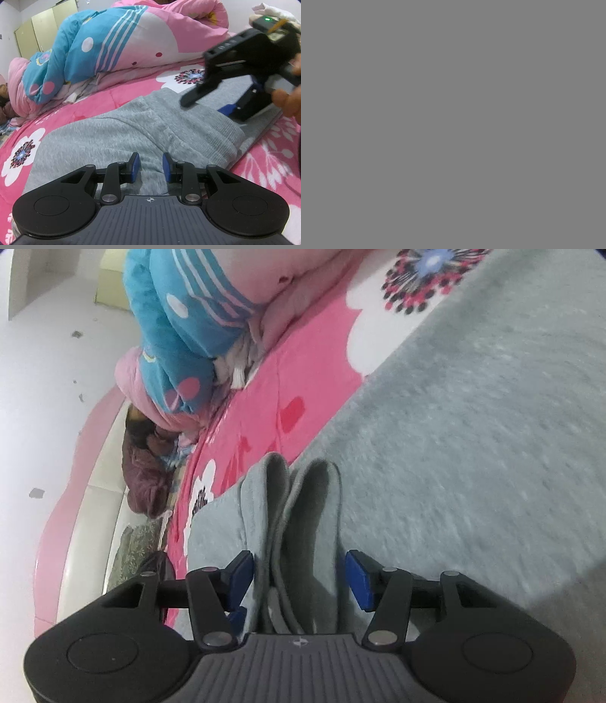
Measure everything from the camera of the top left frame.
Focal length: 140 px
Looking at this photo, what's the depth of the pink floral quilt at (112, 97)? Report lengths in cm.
Around 42.7 cm.
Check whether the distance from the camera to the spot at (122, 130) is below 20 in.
yes
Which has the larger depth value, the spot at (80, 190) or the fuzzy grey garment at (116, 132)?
I'd go with the fuzzy grey garment at (116, 132).
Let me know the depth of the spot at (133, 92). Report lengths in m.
The camera is 0.419 m from the spot at (133, 92).
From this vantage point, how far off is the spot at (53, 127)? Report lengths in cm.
I'd estimate 38.2 cm.
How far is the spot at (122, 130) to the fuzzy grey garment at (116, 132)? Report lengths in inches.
About 0.4 in, straight-line.
